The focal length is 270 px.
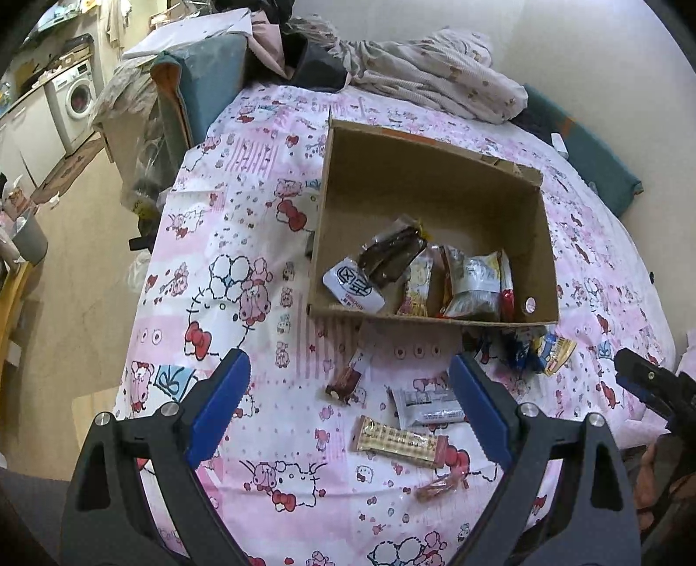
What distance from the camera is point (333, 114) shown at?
23.28 inches

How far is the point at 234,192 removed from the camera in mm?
380

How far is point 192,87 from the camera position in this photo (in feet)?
1.044

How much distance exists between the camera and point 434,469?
21.8 cm

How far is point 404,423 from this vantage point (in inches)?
9.38

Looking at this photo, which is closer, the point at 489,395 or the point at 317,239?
the point at 489,395

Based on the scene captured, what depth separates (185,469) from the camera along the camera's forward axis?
45 millimetres

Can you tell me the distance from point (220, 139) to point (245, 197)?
17.9 cm

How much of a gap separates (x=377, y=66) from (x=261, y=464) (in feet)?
3.908

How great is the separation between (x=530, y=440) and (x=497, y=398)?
0.86 inches

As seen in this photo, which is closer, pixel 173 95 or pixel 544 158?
pixel 173 95

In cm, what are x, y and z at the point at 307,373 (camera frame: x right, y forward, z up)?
(-4.0, 25.8, -9.0)

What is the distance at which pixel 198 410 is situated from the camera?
0.068m

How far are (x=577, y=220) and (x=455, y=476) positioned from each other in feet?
2.437

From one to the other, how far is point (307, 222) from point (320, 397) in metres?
0.232

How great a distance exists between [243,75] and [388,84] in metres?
0.507

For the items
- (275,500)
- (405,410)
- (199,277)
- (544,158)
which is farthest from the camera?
(544,158)

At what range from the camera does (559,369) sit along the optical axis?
0.294 m

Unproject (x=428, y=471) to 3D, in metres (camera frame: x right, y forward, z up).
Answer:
(0.081, 0.217, -0.192)

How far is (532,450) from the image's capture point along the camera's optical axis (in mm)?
49

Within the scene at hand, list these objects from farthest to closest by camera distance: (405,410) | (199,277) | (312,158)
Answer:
(312,158) → (199,277) → (405,410)

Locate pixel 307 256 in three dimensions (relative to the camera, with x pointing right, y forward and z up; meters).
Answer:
(-0.051, 0.338, 0.034)

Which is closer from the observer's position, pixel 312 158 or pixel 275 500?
pixel 275 500
